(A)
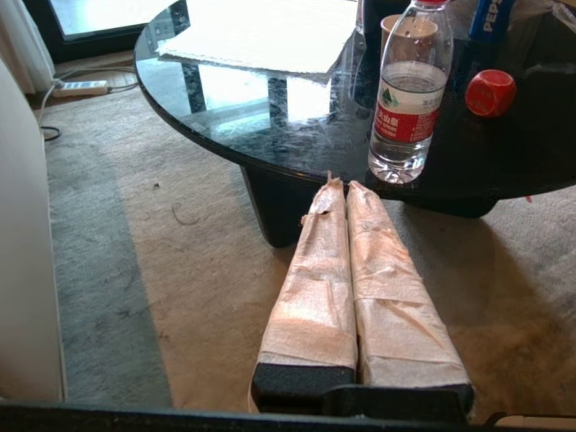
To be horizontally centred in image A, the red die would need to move left.
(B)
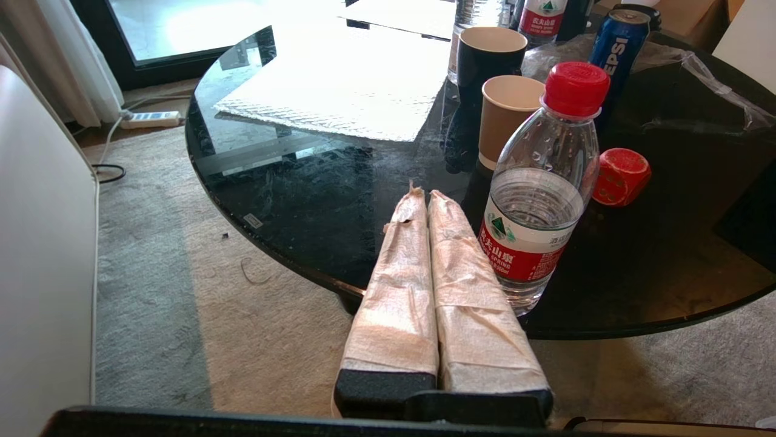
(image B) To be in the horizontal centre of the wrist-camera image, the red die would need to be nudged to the left.
